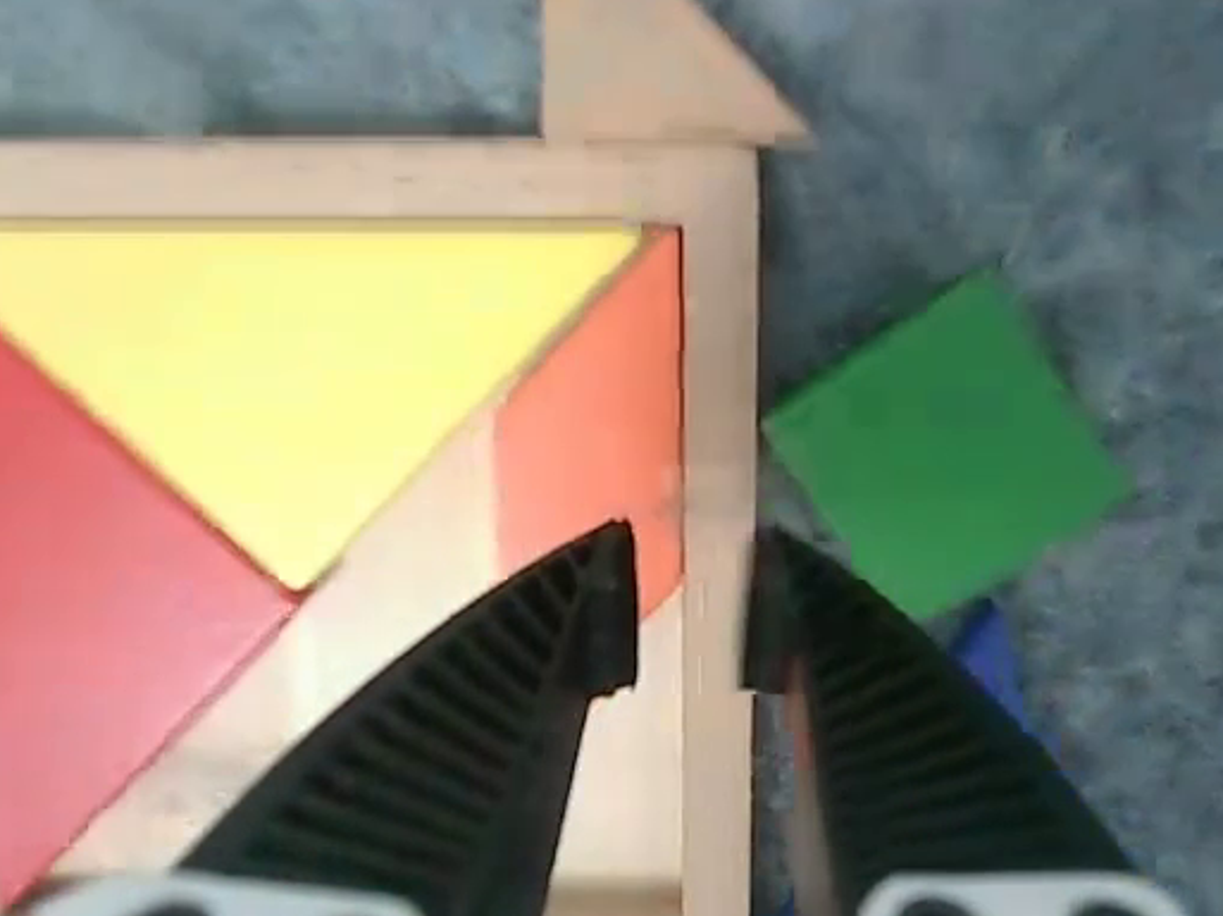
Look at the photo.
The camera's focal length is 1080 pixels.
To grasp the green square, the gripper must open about 1.4 inches.
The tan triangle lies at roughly 5.6 inches from the camera.
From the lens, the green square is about 5.6 inches away.
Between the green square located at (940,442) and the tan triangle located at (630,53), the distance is 2.6 inches.
